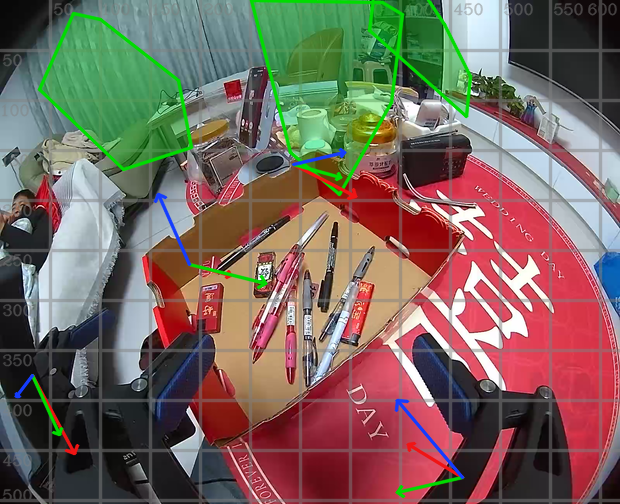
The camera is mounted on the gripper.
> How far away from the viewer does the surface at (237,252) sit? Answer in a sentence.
The camera is 33.7 cm from the surface at (237,252).
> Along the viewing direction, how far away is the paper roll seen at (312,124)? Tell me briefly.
Close to 41.5 cm.
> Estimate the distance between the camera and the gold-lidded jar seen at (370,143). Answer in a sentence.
It's 36.1 cm away.
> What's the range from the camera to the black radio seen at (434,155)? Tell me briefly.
34.0 cm.
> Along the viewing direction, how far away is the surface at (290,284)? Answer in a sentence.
It's about 28.3 cm away.
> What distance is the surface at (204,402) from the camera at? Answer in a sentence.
I'd say 16.0 cm.
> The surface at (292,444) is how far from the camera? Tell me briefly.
About 19.2 cm.
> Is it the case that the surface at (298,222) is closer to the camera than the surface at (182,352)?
No.
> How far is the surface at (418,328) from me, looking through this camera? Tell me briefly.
Maybe 24.6 cm.
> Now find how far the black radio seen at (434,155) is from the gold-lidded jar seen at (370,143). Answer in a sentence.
That's roughly 11.4 cm.
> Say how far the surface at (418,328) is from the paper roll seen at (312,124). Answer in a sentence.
They're about 40.7 cm apart.
